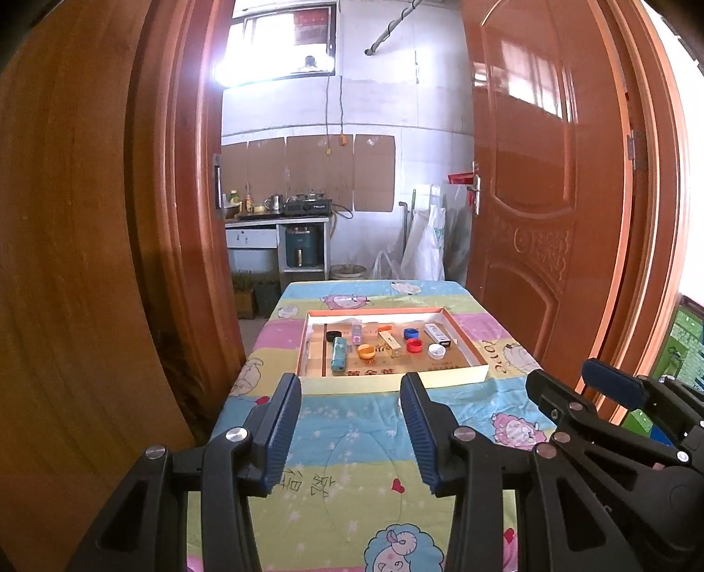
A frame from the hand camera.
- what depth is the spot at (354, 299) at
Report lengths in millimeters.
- 739 millimeters
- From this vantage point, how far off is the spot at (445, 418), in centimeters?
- 8.4 centimeters
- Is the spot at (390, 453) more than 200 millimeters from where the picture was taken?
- yep
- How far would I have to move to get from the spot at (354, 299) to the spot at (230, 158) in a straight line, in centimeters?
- 210.6 centimeters
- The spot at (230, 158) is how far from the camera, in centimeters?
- 213.5 centimeters
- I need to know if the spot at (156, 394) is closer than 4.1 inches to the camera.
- nope
